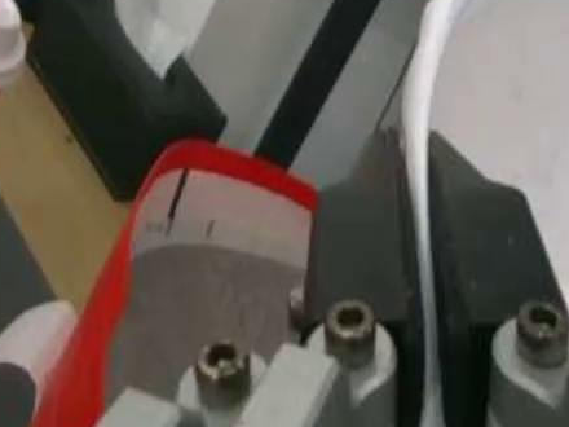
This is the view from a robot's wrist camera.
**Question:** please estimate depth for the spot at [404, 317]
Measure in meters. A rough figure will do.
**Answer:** Maybe 0.09 m.

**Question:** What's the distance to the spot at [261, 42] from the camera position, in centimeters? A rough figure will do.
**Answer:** About 88 cm.

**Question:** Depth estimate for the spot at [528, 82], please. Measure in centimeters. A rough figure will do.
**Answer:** Maybe 19 cm.

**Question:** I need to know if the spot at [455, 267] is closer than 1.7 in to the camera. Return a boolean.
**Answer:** false

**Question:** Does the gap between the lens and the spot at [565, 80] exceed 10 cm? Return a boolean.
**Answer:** true

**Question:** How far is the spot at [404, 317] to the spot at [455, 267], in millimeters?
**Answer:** approx 12 mm

